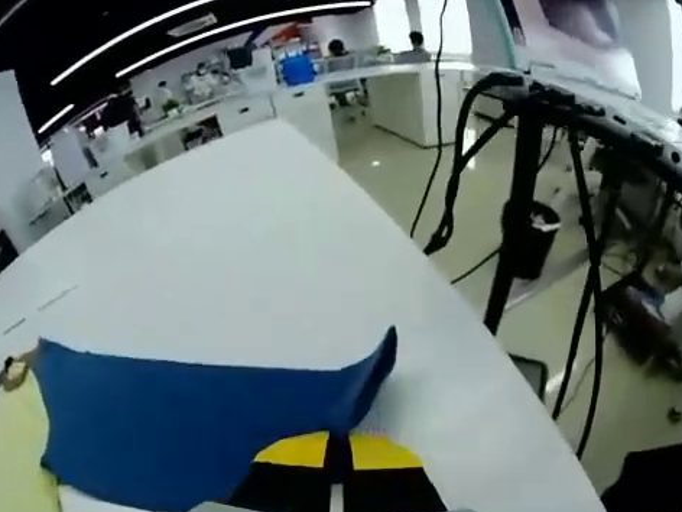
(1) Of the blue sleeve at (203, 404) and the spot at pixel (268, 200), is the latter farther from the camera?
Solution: Yep.
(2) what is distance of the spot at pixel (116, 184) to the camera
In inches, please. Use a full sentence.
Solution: The spot at pixel (116, 184) lies at roughly 72.1 in from the camera.
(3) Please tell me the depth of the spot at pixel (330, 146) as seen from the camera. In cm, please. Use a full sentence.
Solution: The z-distance from the camera to the spot at pixel (330, 146) is 233.0 cm.
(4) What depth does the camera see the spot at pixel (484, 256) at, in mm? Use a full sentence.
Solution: The spot at pixel (484, 256) lies at roughly 1456 mm from the camera.
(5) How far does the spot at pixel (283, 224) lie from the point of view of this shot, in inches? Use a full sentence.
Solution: The spot at pixel (283, 224) is at a depth of 13.5 in.
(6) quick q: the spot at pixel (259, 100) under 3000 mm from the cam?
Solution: Yep.
